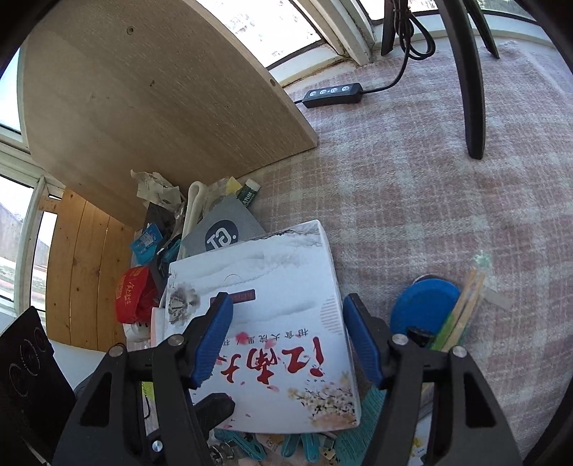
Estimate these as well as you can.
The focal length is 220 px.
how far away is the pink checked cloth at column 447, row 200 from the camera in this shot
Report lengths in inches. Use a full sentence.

From the viewpoint of this photo, the pink checked cloth at column 447, row 200 is 4.6 inches away.

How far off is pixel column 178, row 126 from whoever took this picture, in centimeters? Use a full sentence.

The distance between the lens and pixel column 178, row 126 is 18.5 centimeters.

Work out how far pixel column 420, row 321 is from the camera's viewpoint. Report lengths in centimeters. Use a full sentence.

From the viewpoint of this photo, pixel column 420, row 321 is 10.1 centimeters away.

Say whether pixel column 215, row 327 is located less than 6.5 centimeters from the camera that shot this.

No

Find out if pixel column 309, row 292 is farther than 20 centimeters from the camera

No

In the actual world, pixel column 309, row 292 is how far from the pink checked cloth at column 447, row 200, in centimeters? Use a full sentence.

In the real scene, pixel column 309, row 292 and the pink checked cloth at column 447, row 200 are separated by 10.9 centimeters, point to point.

